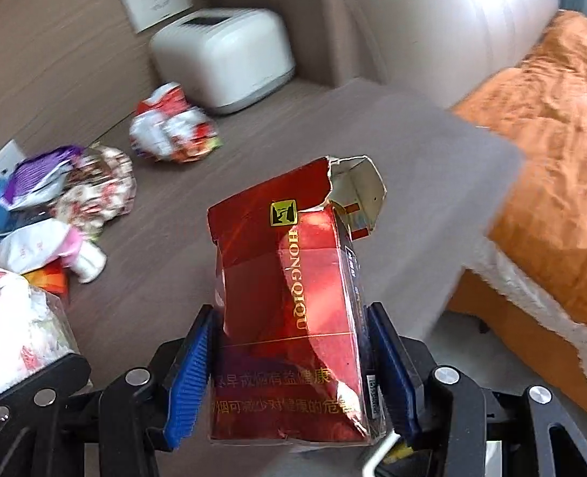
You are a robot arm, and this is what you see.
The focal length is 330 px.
Question: does pixel column 132, row 332 sit further than 16 cm away from the lens
A. No
B. Yes
Answer: B.

Question: Give me the depth of pixel column 502, row 104.
A. 97.5 cm
B. 37.2 cm
C. 60.2 cm
D. 22.9 cm
Answer: C.

Question: Where along the depth axis is pixel column 333, row 424, counting from the camera?
A. 7.5 cm
B. 23.6 cm
C. 11.0 cm
D. 16.1 cm
Answer: A.

Question: Looking at this photo, is pixel column 565, row 321 farther from the camera than pixel column 65, row 36?
A. Yes
B. No
Answer: A.

Question: distance from camera to pixel column 250, row 59?
A. 100.2 cm
B. 29.9 cm
C. 66.9 cm
D. 44.7 cm
Answer: B.

